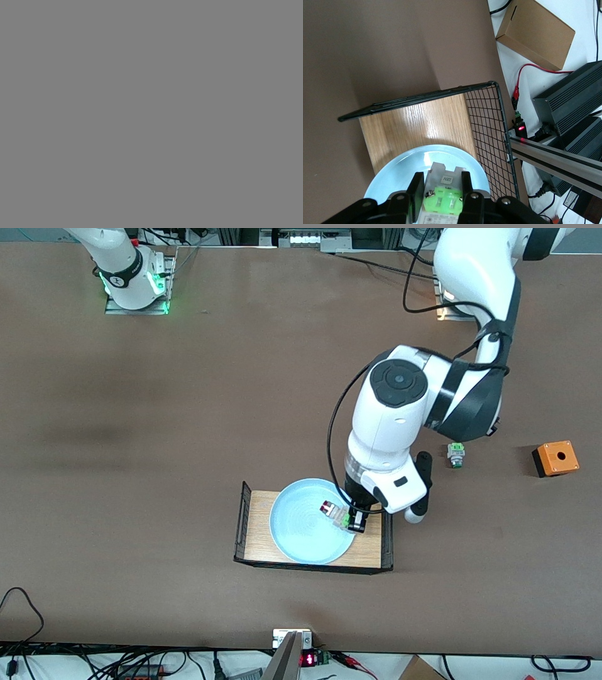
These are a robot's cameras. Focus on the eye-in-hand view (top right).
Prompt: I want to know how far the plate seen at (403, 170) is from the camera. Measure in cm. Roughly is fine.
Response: 25 cm

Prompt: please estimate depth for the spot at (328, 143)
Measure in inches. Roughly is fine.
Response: 14 in

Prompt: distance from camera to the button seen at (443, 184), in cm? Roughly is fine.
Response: 15 cm

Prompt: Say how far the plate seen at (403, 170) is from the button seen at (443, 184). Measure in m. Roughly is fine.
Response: 0.12 m

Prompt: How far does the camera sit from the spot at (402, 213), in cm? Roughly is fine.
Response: 9 cm

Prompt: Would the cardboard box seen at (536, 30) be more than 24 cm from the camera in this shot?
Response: yep

